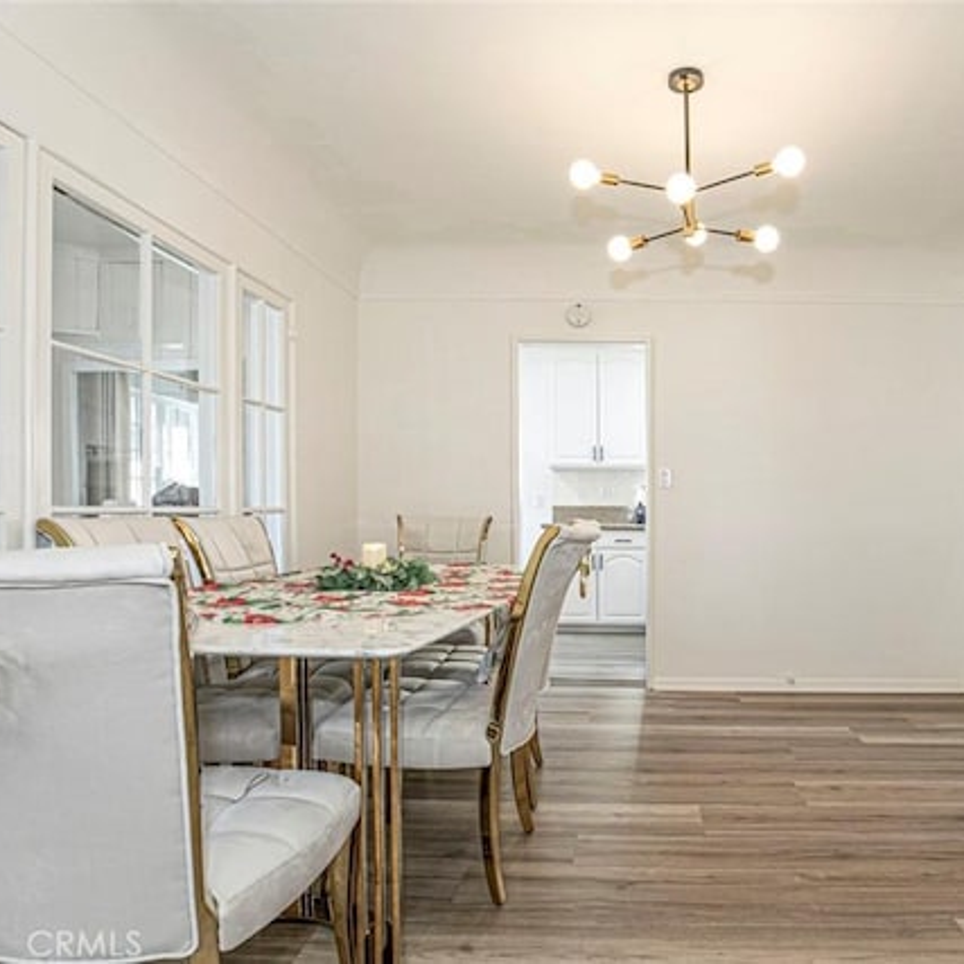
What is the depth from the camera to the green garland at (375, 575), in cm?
242.1
